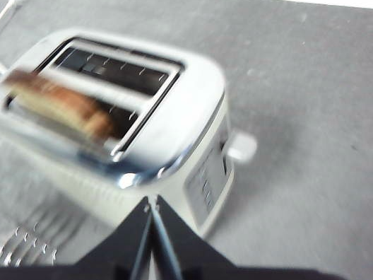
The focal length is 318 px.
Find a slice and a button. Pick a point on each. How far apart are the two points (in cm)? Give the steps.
Slice: pixel (63, 108), depth ≈ 26.9 cm
Button: pixel (240, 145), depth ≈ 29.0 cm
Offset in the image plane ≈ 15.8 cm
Depth offset = 29.0 - 26.9 = 2.1 cm
Total distance = √(offset in the image plane² + depth offset²) = √(15.8² + 2.1²) = 15.9 cm
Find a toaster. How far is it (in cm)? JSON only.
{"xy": [132, 126], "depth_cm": 26.9}
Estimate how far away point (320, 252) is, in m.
0.34
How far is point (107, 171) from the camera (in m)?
0.25
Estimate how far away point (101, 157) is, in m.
0.26
